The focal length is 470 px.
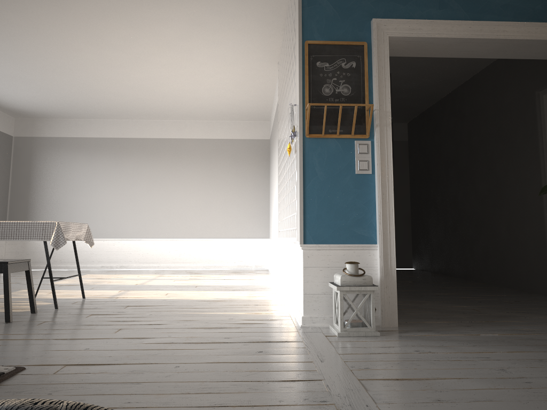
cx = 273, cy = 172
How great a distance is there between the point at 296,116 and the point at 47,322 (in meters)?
2.52

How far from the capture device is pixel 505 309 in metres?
4.24

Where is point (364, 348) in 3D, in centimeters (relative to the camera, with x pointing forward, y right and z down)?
(278, 53, 104)

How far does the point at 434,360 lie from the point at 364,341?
540 mm

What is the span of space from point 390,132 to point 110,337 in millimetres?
2465

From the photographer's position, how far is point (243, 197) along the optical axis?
31.3 ft

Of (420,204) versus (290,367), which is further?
(420,204)

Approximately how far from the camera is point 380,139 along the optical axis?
3611 millimetres

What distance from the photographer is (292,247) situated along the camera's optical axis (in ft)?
14.3

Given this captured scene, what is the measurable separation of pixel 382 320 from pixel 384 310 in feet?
0.21

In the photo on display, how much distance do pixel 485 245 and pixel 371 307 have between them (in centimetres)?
412

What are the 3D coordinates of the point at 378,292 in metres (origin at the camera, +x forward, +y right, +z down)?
(3.50, 0.78, 0.89)

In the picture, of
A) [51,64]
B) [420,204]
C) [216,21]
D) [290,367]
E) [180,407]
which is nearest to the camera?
[180,407]

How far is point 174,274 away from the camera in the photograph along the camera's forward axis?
8.00m

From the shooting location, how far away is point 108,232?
9.32m

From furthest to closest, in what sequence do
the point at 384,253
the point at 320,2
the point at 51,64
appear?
the point at 51,64
the point at 320,2
the point at 384,253

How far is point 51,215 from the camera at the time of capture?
30.5 feet

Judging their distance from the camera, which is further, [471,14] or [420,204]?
[420,204]

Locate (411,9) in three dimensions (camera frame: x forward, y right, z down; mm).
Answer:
(3809, 1113, -1313)

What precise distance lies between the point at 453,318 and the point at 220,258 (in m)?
6.14

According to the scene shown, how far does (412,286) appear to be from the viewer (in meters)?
6.20

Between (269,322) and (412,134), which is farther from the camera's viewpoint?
(412,134)

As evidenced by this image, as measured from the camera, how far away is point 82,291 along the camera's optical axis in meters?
4.95
